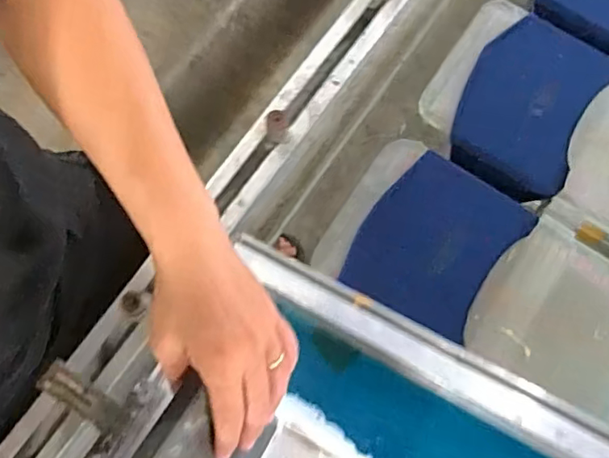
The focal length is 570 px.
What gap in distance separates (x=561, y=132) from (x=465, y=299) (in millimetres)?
236

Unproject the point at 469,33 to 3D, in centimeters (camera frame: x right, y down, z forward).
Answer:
(19.8, -23.6, 68.6)

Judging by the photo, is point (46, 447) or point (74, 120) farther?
point (46, 447)

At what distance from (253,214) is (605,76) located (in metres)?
0.456

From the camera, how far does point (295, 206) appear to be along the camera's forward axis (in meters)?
0.619

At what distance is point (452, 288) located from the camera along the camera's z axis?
0.604 meters

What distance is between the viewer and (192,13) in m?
1.642

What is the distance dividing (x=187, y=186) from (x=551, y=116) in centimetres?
47.0

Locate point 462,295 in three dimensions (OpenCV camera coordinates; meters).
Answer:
(0.162, 0.067, 0.602)

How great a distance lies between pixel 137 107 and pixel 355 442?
333mm

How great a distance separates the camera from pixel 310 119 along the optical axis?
621 mm

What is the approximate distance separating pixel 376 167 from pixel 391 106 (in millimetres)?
924

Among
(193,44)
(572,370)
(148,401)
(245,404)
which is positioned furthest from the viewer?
(193,44)

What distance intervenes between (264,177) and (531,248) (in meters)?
0.292

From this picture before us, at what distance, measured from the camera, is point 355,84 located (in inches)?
25.67

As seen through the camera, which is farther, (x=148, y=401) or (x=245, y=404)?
(x=148, y=401)

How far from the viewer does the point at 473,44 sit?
67.4 cm

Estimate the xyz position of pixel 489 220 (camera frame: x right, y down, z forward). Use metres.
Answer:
(0.196, -0.011, 0.621)

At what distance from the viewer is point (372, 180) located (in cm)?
62.7

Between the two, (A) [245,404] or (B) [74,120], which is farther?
(A) [245,404]

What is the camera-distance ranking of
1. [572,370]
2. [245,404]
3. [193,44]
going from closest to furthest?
[245,404] < [572,370] < [193,44]

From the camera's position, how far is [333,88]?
0.633 metres

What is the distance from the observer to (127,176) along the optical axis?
380 mm
